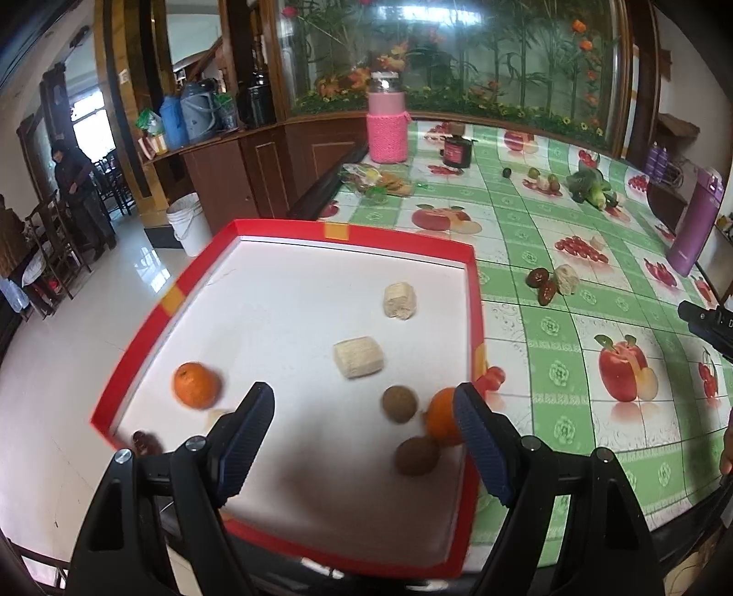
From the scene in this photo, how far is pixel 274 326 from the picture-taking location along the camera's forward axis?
0.716ft

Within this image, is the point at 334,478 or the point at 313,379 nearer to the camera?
the point at 334,478

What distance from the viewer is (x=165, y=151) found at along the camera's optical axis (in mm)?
1199

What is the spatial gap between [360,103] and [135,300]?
1787 millimetres

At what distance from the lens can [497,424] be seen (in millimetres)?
81

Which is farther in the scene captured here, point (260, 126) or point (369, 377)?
point (260, 126)

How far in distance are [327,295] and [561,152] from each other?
67.4cm

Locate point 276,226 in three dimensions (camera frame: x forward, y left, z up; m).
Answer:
(0.284, 0.093, 0.090)

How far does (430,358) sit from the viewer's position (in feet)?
0.651

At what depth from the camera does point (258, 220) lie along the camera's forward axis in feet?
0.927

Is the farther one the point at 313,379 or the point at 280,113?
the point at 280,113

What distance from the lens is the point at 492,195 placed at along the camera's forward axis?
39.0cm

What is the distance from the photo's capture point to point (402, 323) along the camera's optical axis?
0.722 ft

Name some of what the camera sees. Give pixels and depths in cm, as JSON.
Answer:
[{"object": "tray", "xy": [477, 321], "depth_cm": 19.8}, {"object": "dark date", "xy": [146, 443], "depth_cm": 13.1}]

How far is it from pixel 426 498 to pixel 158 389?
0.209 meters

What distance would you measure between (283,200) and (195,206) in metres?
0.613

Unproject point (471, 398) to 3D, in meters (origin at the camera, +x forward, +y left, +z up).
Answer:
(0.098, -0.040, -0.033)

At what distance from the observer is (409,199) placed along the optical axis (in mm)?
382
